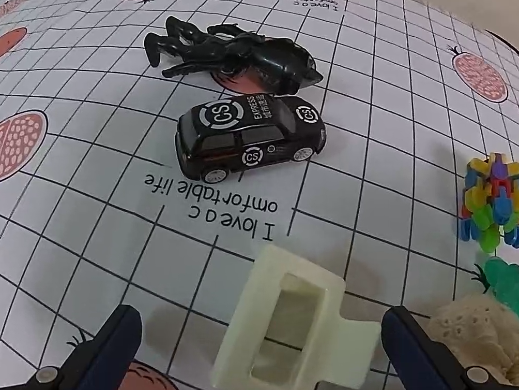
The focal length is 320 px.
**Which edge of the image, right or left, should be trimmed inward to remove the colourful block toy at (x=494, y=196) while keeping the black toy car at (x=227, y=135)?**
right

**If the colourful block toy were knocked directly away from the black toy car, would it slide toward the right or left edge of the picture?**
right

